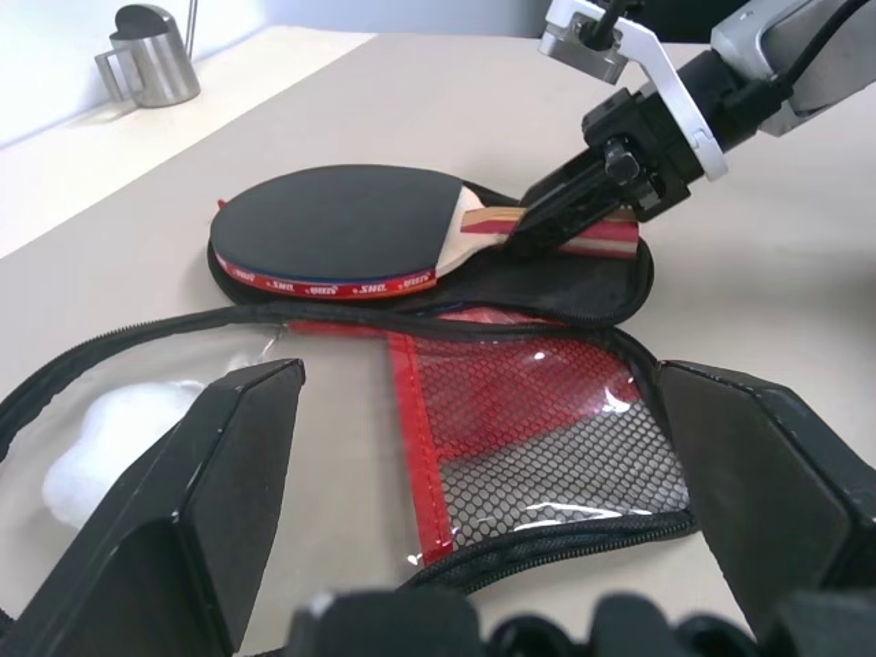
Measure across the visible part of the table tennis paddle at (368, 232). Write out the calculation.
True size ≈ 17.9 cm
Edges: (211, 232), (509, 232)
Size in pixels = 509 - 211 = 298 px
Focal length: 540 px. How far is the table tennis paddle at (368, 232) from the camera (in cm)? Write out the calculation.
Distance = focal length · true size / size in pixels = 540 · 17.9 / 298 = 32.4 cm
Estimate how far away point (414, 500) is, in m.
0.194
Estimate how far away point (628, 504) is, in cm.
19.4
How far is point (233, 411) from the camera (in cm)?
7.2
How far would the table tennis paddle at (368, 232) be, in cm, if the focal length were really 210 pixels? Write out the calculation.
Distance = focal length · true size / size in pixels = 210 · 17.9 / 298 = 12.6 cm
